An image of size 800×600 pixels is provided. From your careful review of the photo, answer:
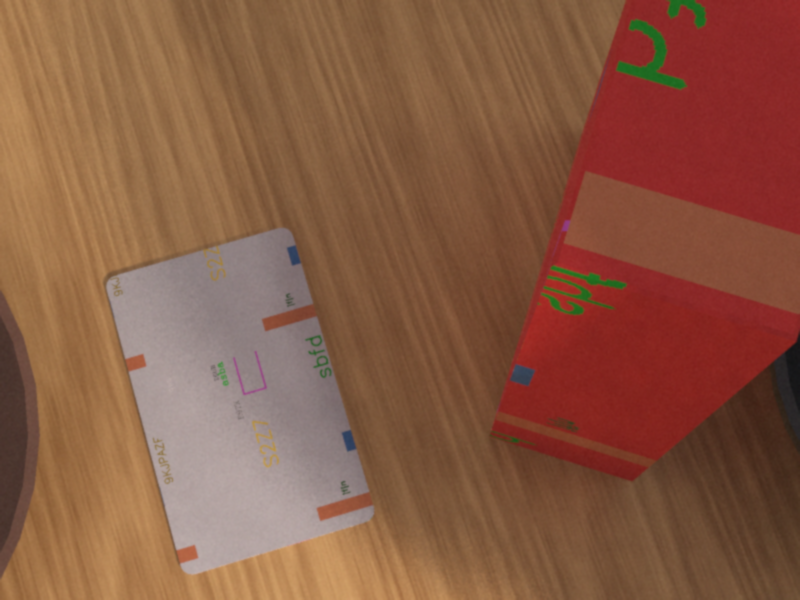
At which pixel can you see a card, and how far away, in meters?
(238,401), 0.432 meters

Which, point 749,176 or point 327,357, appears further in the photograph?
point 327,357

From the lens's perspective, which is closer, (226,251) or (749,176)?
(749,176)

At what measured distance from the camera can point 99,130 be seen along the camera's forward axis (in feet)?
1.48

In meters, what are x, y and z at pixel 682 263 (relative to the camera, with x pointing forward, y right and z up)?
(0.252, 0.045, 0.006)

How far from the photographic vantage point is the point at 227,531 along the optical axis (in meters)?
0.42

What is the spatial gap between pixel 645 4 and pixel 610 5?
0.20 metres

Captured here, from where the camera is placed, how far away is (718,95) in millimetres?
259

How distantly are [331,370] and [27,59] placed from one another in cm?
12.8

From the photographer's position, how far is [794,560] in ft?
1.39

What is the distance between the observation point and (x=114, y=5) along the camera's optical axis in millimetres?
461

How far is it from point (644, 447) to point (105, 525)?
0.488 feet

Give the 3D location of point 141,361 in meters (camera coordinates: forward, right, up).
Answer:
(0.435, -0.071, -0.017)

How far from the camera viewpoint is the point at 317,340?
1.432 ft

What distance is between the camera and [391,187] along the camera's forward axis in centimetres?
44.8

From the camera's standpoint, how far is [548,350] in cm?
30.9

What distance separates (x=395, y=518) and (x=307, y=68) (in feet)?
0.43
